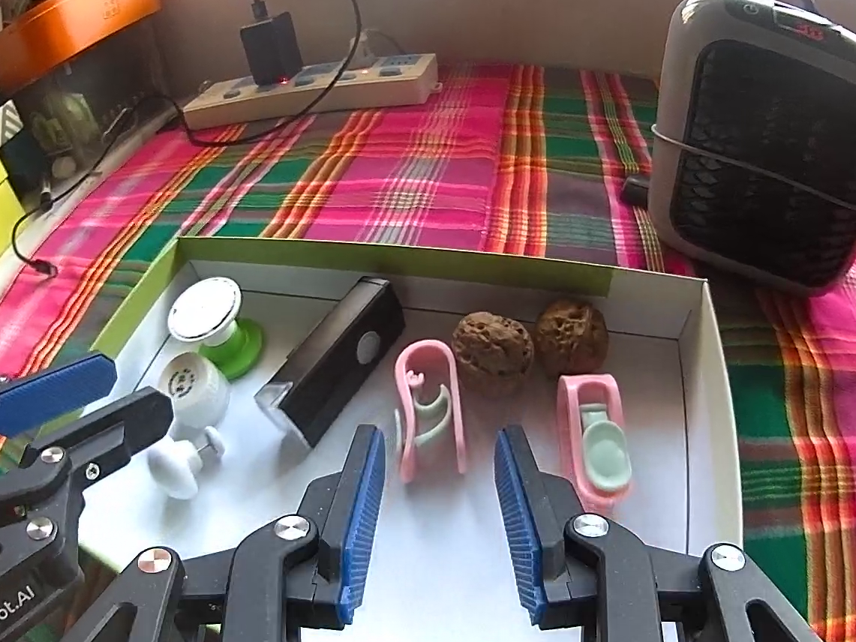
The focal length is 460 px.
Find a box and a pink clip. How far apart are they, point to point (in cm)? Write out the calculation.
Box: pixel (440, 634), depth ≈ 11.5 cm
Pink clip: pixel (428, 363), depth ≈ 16.4 cm
Offset in the image plane ≈ 7.9 cm
Depth offset = 16.4 - 11.5 = 4.9 cm
Total distance = √(offset in the image plane² + depth offset²) = √(7.9² + 4.9²) = 9.3 cm
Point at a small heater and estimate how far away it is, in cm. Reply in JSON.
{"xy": [782, 112], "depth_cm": 13.0}
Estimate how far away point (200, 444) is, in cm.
16.4
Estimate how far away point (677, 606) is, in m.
0.062
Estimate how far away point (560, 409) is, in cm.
15.1
